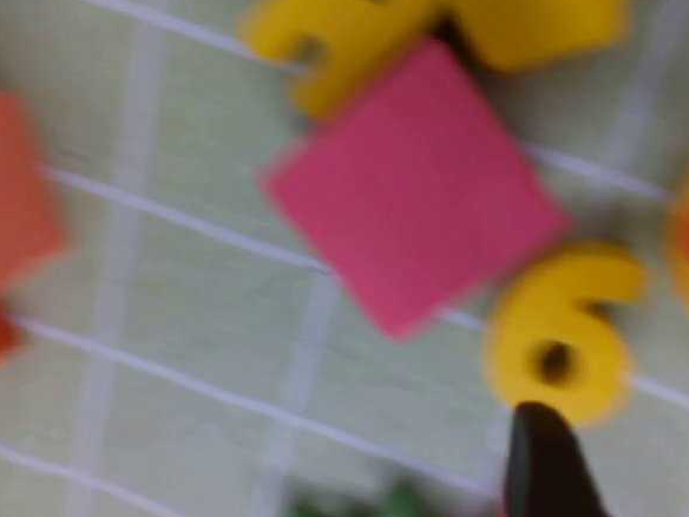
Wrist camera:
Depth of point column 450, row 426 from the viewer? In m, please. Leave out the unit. 0.189
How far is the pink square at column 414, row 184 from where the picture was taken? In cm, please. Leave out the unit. 13.2
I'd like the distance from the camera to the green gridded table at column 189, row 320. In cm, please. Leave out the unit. 19.1
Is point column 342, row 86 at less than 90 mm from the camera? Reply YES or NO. NO
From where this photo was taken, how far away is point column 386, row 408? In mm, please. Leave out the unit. 191
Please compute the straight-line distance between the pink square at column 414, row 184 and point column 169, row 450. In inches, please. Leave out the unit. 4.7
